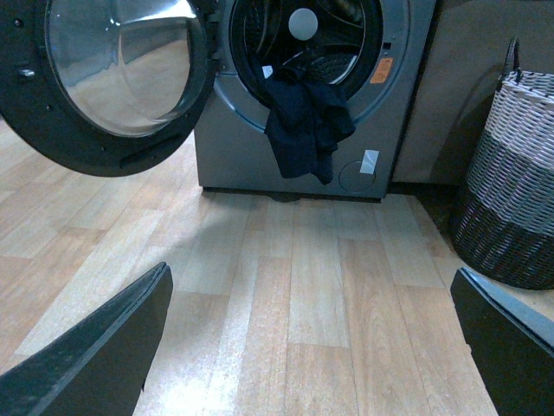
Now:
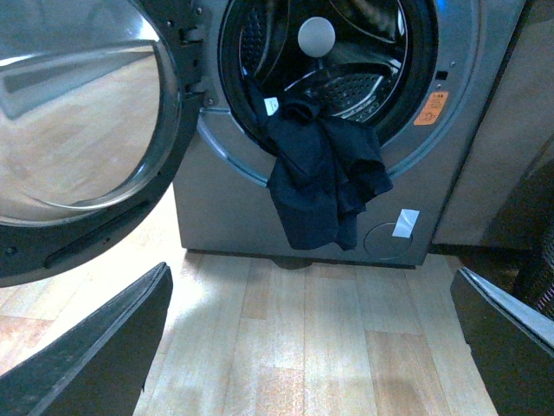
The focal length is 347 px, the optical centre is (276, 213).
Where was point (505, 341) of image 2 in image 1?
on the gripper
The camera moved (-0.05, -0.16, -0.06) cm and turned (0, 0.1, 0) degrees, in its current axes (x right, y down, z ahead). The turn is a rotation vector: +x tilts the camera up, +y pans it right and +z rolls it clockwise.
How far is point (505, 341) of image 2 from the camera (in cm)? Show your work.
Match in image 1: it moves with the camera, so can't triangulate
Depth ≈ 8.0 cm
